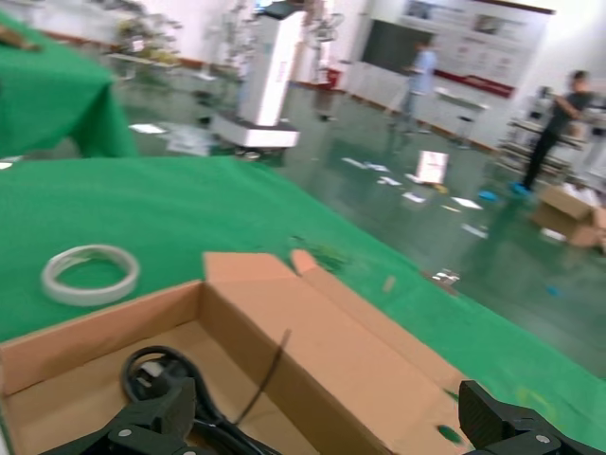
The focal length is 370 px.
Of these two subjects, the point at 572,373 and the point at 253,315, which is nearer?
the point at 253,315

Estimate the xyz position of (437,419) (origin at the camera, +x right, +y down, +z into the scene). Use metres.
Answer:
(0.126, 0.179, 0.348)

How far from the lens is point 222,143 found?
3464mm

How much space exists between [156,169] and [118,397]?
50.8 cm

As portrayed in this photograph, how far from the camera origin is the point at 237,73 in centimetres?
483.7

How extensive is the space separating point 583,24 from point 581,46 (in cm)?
25.4

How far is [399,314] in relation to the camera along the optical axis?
526 millimetres

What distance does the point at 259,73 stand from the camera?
2.873 meters

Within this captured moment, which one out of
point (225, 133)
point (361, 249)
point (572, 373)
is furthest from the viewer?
point (225, 133)

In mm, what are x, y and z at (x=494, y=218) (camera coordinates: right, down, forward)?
(1810, -109, 3521)

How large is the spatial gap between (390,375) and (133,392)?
9.64 inches

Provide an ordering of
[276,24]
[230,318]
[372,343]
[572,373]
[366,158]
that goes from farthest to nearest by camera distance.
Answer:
[366,158] → [276,24] → [572,373] → [372,343] → [230,318]

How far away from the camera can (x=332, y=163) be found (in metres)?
3.651

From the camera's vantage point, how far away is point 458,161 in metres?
4.976

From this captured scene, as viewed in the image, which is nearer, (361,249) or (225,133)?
(361,249)

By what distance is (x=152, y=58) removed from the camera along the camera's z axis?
4785 mm

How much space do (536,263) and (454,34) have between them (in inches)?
154.30

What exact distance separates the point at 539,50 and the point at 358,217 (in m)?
3.983

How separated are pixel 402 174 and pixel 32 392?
3.872 metres

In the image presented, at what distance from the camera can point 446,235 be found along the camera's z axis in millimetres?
2825

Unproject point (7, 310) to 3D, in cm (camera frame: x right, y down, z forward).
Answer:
(-28.0, 7.6, 34.4)

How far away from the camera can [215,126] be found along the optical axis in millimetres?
3231
